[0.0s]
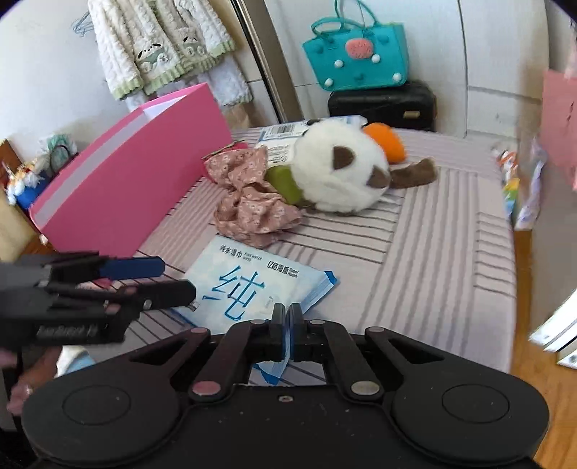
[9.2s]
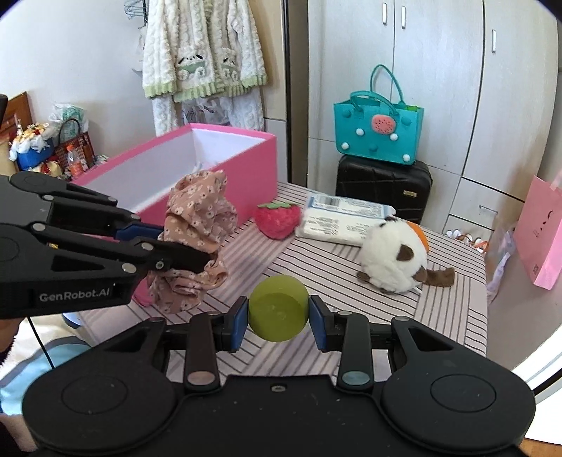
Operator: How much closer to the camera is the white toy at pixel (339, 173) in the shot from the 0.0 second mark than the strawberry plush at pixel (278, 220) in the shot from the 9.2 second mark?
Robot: 14.8 centimeters.
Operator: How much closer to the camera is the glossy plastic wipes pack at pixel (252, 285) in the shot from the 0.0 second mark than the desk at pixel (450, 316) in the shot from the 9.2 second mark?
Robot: 4.2 centimeters.
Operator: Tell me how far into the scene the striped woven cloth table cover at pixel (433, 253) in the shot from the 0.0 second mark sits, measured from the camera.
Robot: ~17.3 centimeters.
